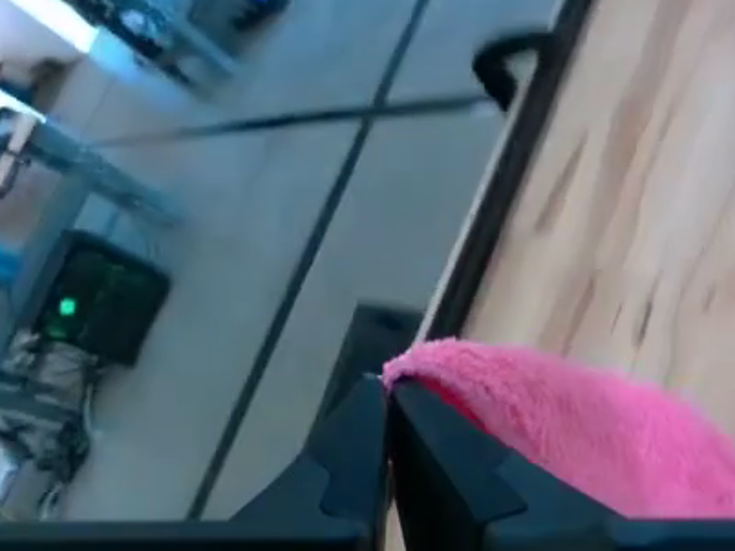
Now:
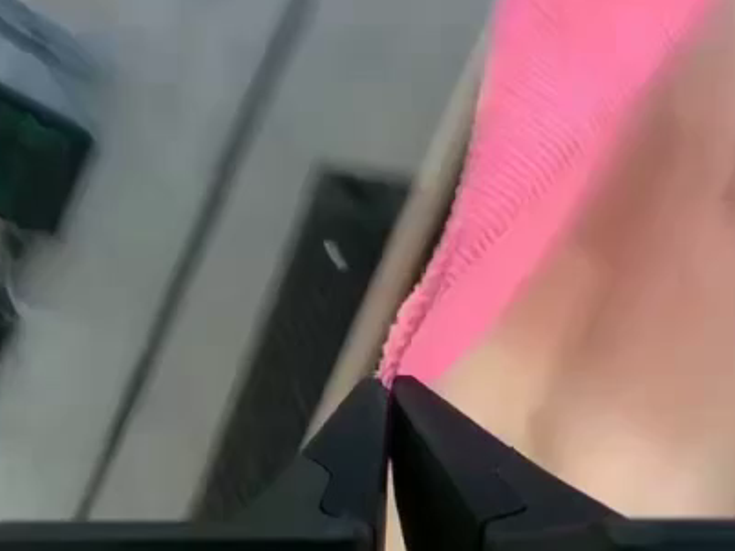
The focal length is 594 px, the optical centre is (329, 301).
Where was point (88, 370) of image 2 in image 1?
[152, 496]
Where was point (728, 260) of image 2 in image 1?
[636, 377]
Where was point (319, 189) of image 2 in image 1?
[361, 322]
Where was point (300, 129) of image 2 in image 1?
[352, 269]
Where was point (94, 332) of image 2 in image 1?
[159, 458]
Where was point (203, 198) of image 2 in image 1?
[264, 332]
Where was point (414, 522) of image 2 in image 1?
on the gripper
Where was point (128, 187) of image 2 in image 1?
[198, 323]
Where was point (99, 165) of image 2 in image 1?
[172, 304]
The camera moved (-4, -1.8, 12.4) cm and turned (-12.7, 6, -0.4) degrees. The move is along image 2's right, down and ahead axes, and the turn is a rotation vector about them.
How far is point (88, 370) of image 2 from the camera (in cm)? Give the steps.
Match in image 1: (152, 496)
Lens distortion: small
With the camera's turn undone = (152, 496) rotated by (12.7, -6, 0.4) degrees = (91, 361)
Disparity in y = 361 − 370 = -9 px, too small to triangulate
Depth ≈ 213.7 cm
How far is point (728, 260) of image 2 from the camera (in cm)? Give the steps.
Match in image 1: (636, 377)
Lens distortion: small
With the camera's turn undone = (636, 377) rotated by (12.7, -6, 0.4) degrees = (560, 246)
Disparity in x = 560 − 728 = -168 px
Pixels from centre = 560 − 329 = 231 px
Depth = (focal length × move right − pixels from centre × move ahead) / disparity = (594 × (-4) − 231 × 12.4) / (-168) = (-2376 − 2864.4) / (-168) = -5240.4 / (-168) = 31.2 cm
